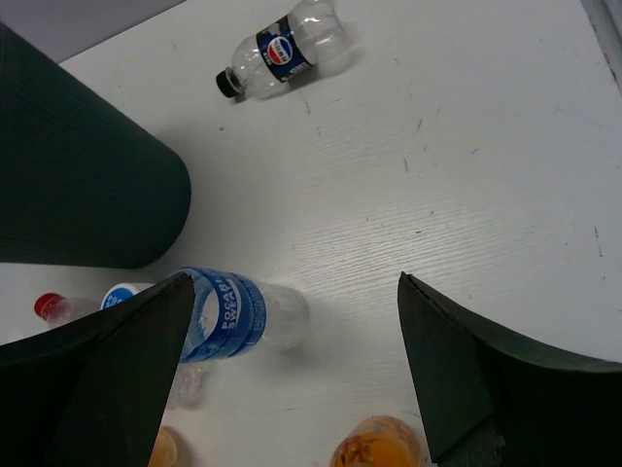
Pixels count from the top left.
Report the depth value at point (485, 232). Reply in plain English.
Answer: I'd say 33.7 cm.
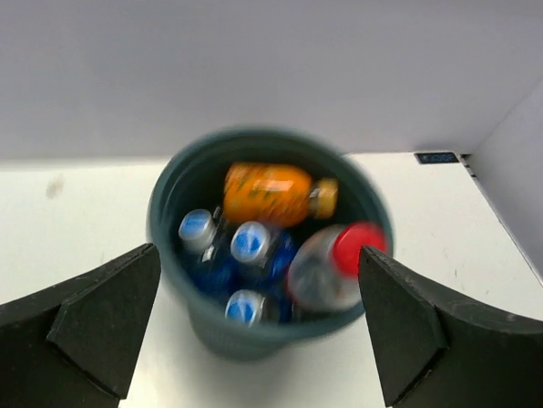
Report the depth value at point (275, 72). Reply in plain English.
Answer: I'd say 55.9 cm.
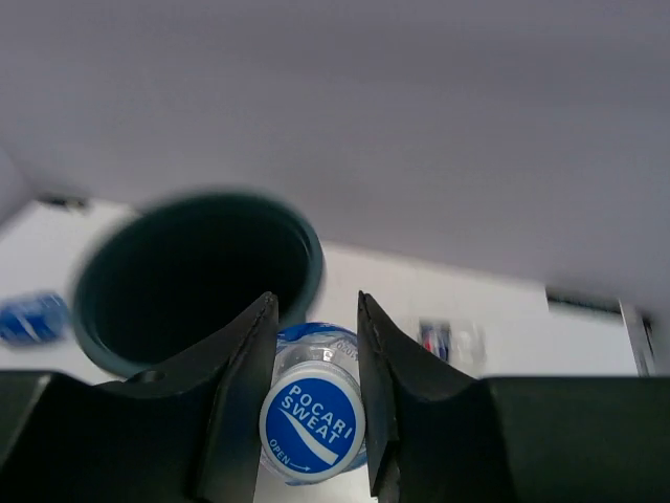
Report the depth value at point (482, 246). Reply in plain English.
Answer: I'd say 65.6 cm.
